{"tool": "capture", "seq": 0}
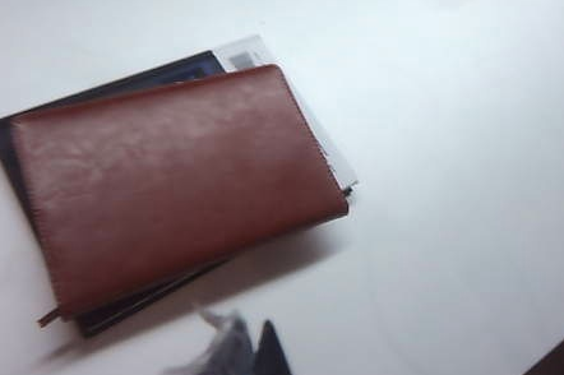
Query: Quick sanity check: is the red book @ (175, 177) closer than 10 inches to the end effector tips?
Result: No.
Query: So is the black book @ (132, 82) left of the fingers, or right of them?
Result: Left.
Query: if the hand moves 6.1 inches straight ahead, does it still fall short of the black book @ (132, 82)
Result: Yes.
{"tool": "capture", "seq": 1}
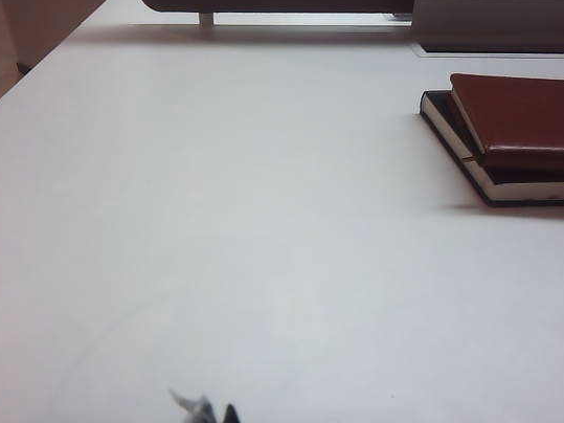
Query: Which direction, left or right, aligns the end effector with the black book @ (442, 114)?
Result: Right.
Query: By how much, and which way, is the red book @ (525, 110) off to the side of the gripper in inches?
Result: 8.9 inches to the right.
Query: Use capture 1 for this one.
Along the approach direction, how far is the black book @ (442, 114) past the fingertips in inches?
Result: 15.1 inches.
